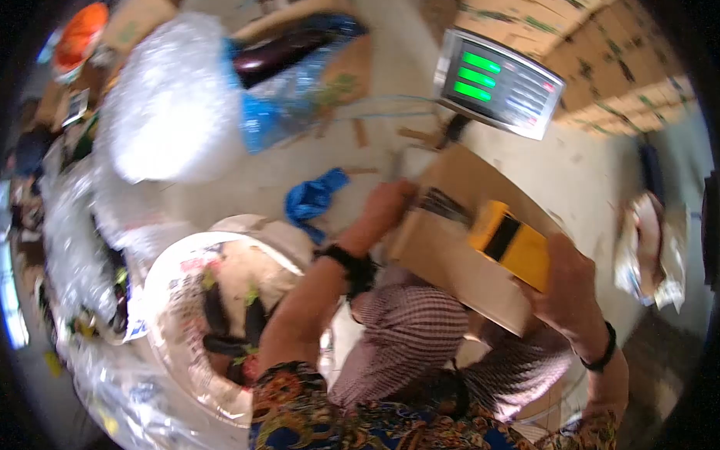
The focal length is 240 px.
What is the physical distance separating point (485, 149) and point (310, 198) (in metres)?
0.574

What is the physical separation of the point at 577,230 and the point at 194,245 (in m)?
1.382

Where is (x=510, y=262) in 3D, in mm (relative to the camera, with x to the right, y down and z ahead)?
(170, 42, 228)

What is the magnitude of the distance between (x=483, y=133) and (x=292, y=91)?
60.1 cm

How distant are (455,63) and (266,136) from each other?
428 mm

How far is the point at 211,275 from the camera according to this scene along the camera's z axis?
67.0cm

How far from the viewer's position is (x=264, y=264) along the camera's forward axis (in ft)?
2.204

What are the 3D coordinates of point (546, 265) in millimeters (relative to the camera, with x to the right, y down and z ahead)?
(208, 43, 201)

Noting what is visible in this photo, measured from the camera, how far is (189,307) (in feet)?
2.098

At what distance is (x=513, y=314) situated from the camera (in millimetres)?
287

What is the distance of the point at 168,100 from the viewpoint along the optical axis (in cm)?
34.8

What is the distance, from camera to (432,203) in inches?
11.42

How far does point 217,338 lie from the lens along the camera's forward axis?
669mm

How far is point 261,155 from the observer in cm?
64.3

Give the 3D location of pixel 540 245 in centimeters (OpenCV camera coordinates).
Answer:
(20.1, 2.2, 20.7)

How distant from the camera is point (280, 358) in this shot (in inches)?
9.95

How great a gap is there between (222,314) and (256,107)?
0.673 metres
